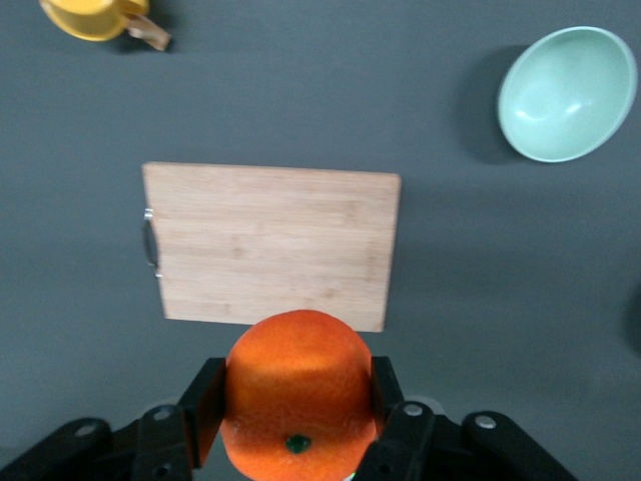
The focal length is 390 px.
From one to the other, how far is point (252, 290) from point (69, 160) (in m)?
0.300

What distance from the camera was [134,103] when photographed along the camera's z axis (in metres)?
0.481

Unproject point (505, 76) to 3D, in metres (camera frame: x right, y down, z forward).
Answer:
(0.213, -0.197, 0.452)

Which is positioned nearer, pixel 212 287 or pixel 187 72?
pixel 187 72

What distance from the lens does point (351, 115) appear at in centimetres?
47.7

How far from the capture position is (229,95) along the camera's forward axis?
47.3cm

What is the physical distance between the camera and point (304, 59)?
454mm

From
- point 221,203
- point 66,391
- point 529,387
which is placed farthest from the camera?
point 66,391

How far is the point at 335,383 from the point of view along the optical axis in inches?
5.68

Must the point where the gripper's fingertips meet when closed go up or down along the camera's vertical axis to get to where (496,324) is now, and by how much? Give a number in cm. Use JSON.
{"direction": "down", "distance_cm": 5.8}

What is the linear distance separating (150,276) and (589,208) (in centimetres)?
62.0

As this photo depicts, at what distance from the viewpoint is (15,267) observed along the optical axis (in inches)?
22.87

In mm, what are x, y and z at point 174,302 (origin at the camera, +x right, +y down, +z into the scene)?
(-224, 86, 582)

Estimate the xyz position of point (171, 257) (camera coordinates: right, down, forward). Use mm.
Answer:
(-216, 18, 551)

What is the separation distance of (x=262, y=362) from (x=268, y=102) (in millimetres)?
395

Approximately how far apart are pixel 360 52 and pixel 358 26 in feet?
0.089

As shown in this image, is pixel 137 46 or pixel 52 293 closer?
pixel 137 46

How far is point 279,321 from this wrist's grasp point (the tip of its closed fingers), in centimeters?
3.1

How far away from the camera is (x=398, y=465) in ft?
0.276

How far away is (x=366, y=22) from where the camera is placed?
436mm

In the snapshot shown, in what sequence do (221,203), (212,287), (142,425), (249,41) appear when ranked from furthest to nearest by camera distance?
(212,287) → (221,203) → (249,41) → (142,425)

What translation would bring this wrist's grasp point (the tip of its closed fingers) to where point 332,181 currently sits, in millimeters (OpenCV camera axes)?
(21, -142, 332)

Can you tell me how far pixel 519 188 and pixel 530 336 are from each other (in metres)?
0.238

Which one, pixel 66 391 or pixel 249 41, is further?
pixel 66 391

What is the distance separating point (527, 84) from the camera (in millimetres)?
446

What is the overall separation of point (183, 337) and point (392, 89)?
0.478m

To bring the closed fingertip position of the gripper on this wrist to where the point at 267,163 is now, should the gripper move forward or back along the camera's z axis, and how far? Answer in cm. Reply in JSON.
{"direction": "forward", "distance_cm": 34.0}
